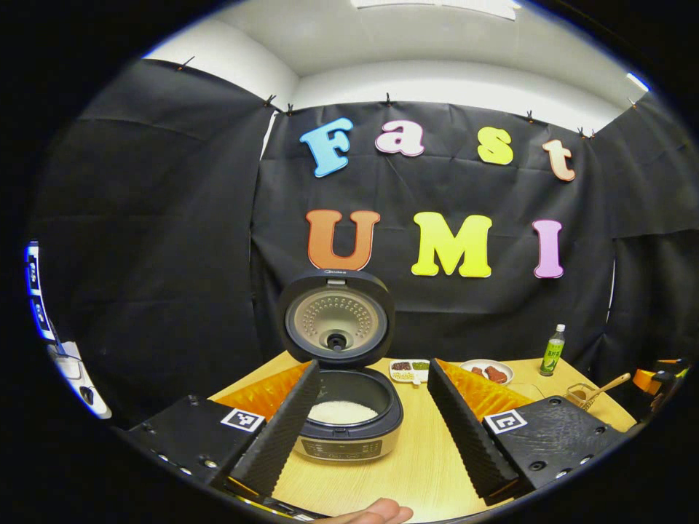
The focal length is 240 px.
please estimate depth for the rice cooker at (346,415)
(in centimeters) Number only.
Answer:
37.9
How long would a straight line from the rice cooker at (346,415) to point (309,209) be? (in centimeters) Number only.
Answer:
88.8
Camera-to-point (508,132) range? (in centimeters) Number only.
Answer:
76.9
What's the camera depth reading for point (397,212)? (in centimeters) Number only.
Answer:
93.6
please estimate depth for point (566,233)
(in centimeters) Number only.
Answer:
69.0
Is point (309,209) in excess of 40cm from the lens?
Answer:
Yes.
how far away is point (212,267) from the camera in this shot
(in centimeters) Number only.
Answer:
85.1
